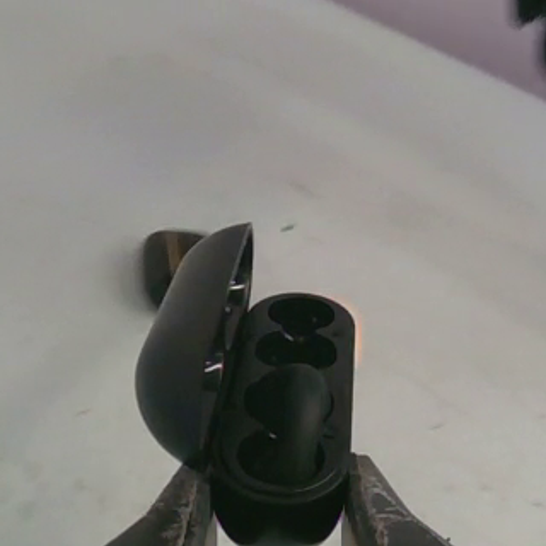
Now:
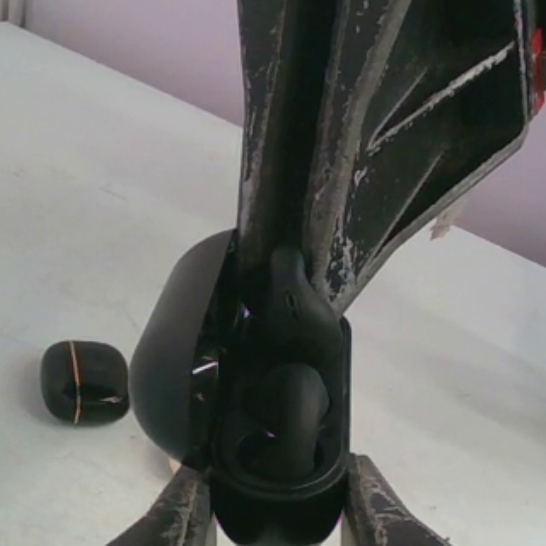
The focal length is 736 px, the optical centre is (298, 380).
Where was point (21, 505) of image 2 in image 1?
[119, 393]
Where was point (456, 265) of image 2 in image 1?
out of view
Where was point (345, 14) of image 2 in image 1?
moved
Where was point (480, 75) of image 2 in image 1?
moved
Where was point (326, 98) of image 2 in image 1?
moved
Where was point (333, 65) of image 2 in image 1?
moved
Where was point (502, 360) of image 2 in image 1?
out of view
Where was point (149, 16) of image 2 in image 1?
out of view
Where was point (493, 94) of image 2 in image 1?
moved
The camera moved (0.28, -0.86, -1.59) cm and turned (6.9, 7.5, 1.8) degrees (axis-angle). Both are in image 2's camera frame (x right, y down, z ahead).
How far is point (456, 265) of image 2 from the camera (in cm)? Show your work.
In image 1: out of view, so can't triangulate
Estimated depth ≈ 66.2 cm
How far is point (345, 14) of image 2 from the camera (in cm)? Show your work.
In image 1: it moved, so can't triangulate
Estimated depth ≈ 13.9 cm
